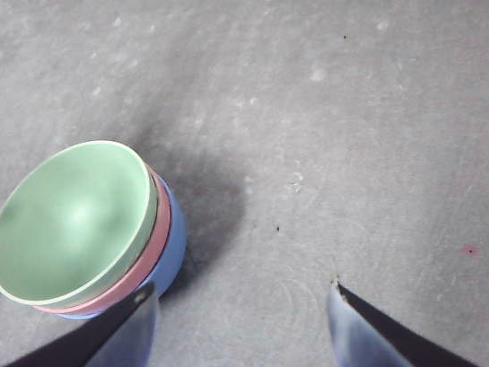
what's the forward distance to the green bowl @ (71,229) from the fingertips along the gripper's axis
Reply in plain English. Along the gripper's pointing direction, the green bowl @ (71,229) lies ahead of the fingertips by 0.242 m.
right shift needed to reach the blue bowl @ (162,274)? No.
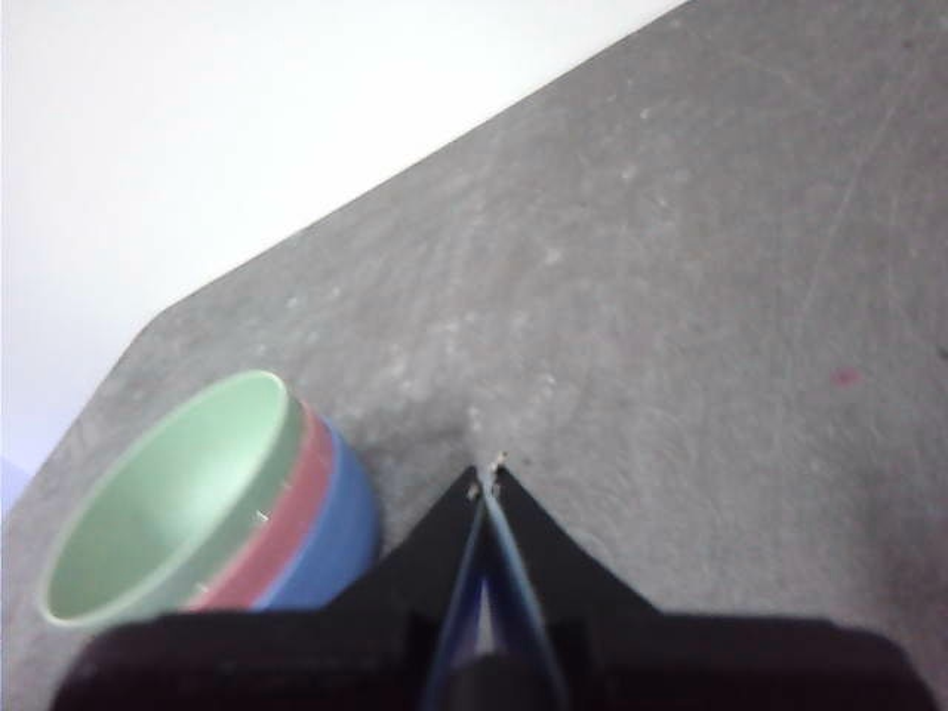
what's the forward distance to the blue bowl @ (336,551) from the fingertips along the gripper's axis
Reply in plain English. Along the gripper's pointing direction, the blue bowl @ (336,551) lies ahead of the fingertips by 0.141 m.
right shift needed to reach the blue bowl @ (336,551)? No.
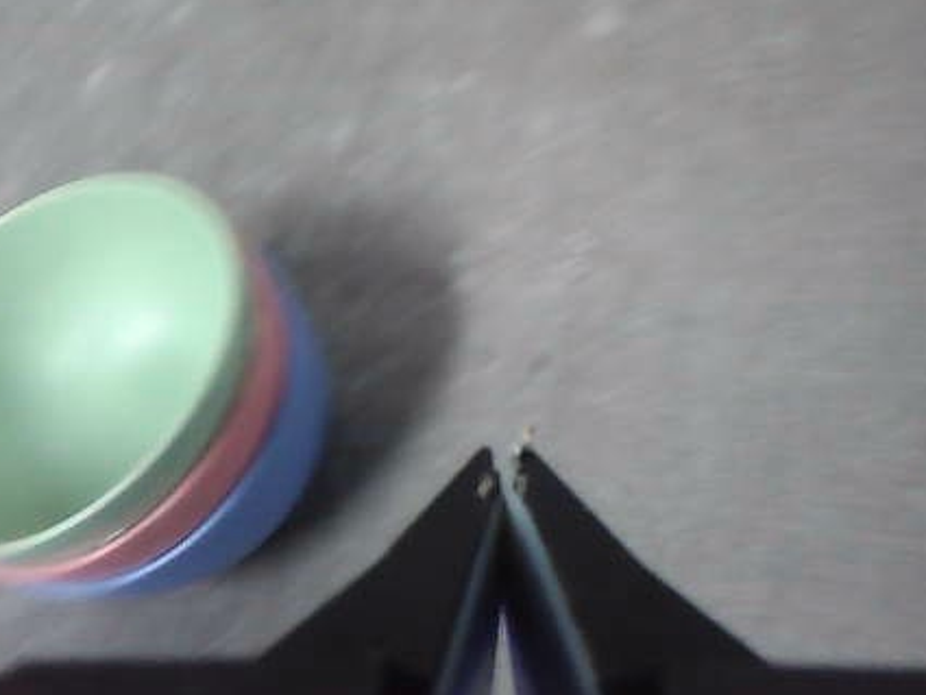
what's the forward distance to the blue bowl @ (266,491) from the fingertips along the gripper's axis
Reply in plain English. Along the gripper's pointing direction, the blue bowl @ (266,491) lies ahead of the fingertips by 0.171 m.
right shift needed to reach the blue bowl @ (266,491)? No.
